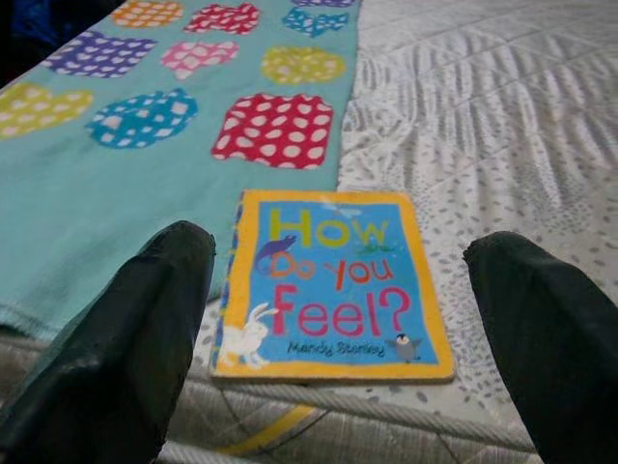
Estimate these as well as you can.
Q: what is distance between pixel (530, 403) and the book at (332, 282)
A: 24.8 cm.
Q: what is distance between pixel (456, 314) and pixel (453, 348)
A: 2.9 cm.
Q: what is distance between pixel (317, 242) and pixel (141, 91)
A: 38.0 cm.
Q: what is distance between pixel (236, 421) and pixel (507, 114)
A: 47.6 cm.
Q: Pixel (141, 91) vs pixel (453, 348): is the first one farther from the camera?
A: Yes.
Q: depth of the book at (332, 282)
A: 32.2 cm.
